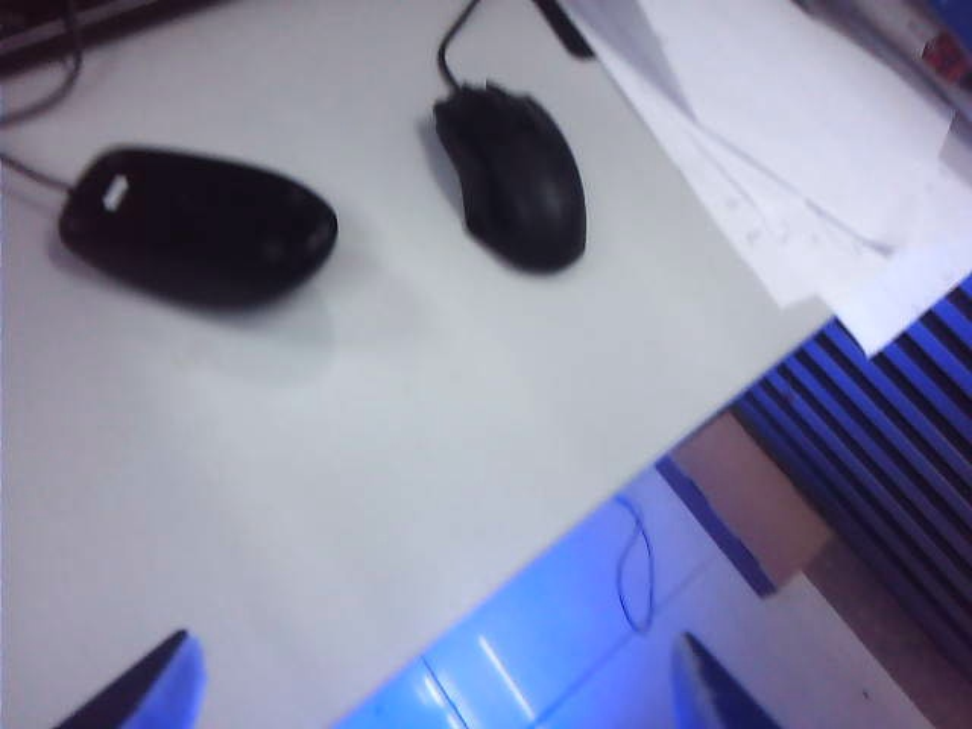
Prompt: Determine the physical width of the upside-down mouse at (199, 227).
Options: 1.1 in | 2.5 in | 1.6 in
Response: 2.5 in

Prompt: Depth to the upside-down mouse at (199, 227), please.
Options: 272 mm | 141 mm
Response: 272 mm

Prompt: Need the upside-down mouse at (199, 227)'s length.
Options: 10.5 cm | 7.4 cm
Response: 10.5 cm

